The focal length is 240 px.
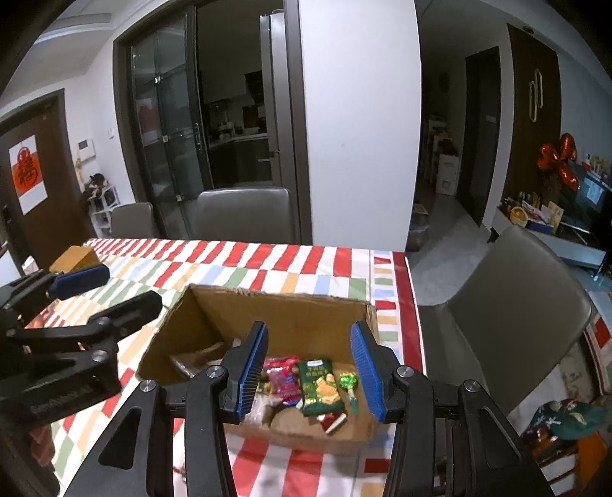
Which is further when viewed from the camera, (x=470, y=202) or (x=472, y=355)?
(x=470, y=202)

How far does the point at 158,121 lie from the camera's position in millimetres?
1268

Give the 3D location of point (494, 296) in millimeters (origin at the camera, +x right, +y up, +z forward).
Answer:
(496, -88, 485)

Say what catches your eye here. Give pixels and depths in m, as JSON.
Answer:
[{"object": "green packet", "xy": [319, 386], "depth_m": 0.277}, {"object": "pink packet", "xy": [283, 379], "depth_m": 0.293}, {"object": "open cardboard box", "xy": [275, 298], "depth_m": 0.261}]

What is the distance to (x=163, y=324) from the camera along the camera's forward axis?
228 mm

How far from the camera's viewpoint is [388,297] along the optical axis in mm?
451

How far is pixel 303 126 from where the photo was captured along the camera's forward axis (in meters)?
1.091

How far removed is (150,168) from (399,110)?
1880 millimetres

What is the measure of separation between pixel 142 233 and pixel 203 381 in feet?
3.131

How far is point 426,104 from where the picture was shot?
282.7cm

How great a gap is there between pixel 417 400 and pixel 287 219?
0.684 metres

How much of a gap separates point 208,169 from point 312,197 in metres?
0.776

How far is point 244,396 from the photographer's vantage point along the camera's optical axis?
0.233ft

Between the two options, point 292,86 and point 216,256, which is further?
point 292,86

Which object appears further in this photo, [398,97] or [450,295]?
[450,295]

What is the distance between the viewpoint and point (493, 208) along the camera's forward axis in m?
1.798

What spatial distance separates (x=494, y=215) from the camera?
1.729 meters

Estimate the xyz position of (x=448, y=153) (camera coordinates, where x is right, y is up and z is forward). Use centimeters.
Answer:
(196.8, 155.3, 264.7)
